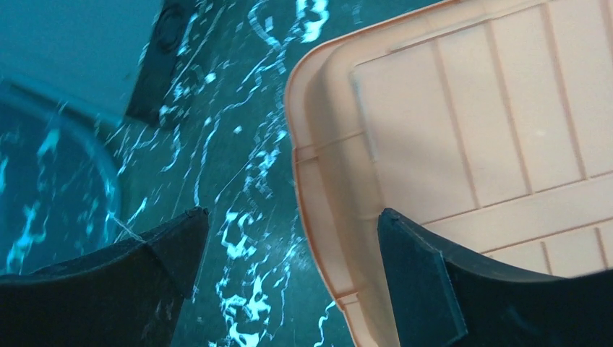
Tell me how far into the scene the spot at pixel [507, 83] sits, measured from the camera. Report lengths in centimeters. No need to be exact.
16cm from the camera.

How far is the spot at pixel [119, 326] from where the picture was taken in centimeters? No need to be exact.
The spot at pixel [119, 326] sits about 8cm away.

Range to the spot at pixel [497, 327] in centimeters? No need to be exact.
Its depth is about 6cm.

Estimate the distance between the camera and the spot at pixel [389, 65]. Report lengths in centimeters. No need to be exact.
16cm or so.

